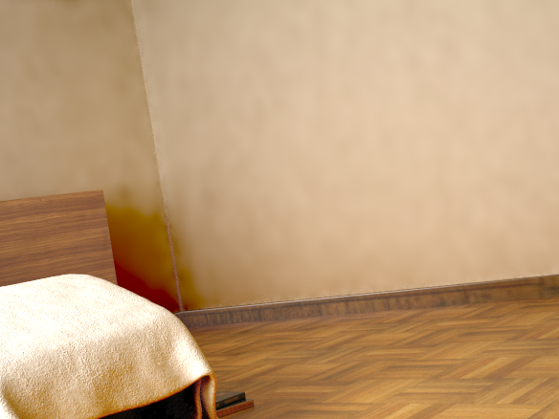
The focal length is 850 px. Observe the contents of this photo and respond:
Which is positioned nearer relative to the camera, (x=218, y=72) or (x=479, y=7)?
(x=479, y=7)

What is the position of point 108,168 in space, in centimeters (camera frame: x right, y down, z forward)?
(-107, -26, 529)

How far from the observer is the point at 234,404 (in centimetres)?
273

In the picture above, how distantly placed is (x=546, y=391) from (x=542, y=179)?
1.75m

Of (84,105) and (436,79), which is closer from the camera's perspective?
(436,79)

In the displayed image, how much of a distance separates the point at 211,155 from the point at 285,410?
111 inches

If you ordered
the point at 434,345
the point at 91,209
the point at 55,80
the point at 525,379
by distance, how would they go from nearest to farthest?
the point at 525,379
the point at 434,345
the point at 91,209
the point at 55,80

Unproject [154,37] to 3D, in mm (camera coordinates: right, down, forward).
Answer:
(-824, -1128, 5477)

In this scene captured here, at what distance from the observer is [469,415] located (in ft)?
7.11

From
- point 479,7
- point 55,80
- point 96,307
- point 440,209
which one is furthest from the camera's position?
point 55,80

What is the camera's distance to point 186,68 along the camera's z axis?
5306 millimetres

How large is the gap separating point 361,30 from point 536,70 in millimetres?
1003

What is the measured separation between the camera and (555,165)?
12.4 ft

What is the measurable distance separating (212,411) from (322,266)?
2.52 m

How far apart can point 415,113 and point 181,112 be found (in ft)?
5.76

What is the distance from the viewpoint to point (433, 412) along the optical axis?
2.26 metres

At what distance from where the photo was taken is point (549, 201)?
12.5 feet

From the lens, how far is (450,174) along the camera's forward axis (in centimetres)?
414

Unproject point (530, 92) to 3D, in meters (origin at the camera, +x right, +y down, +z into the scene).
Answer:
(1.14, -0.53, 3.80)

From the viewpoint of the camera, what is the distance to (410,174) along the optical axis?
4.29 m

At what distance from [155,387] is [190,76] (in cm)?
341

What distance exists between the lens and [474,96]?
3.99 metres

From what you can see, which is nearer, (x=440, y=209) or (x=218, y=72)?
(x=440, y=209)
